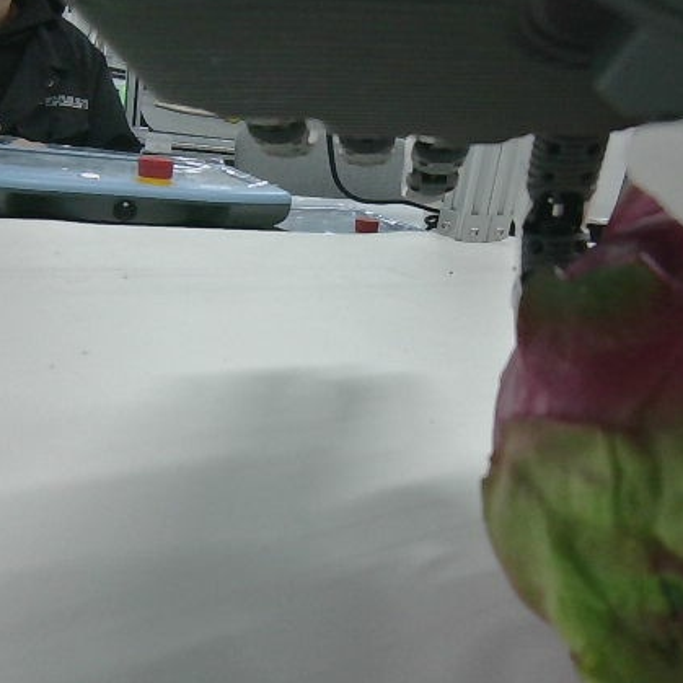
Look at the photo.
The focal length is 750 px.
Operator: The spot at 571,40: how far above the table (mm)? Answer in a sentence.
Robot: Relative to the table, the height of the spot at 571,40 is 124 millimetres.
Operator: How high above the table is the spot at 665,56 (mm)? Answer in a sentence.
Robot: Relative to the table, the height of the spot at 665,56 is 123 millimetres.
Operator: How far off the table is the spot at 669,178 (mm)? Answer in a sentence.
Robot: The spot at 669,178 is 111 millimetres above the table.
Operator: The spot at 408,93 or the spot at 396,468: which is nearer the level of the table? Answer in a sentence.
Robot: The one that's lower is the spot at 396,468.
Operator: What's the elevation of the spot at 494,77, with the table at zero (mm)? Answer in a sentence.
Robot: Measured up from the table, the spot at 494,77 is at 119 millimetres.
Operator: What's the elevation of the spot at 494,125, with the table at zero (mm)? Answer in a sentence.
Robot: Relative to the table, the height of the spot at 494,125 is 113 millimetres.
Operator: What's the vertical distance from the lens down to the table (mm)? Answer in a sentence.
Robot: The camera is 115 millimetres above the table.
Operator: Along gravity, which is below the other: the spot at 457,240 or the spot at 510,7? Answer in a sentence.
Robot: Of the spot at 457,240 and the spot at 510,7, the spot at 457,240 is lower.
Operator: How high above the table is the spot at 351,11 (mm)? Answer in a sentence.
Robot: Measured up from the table, the spot at 351,11 is at 123 millimetres.
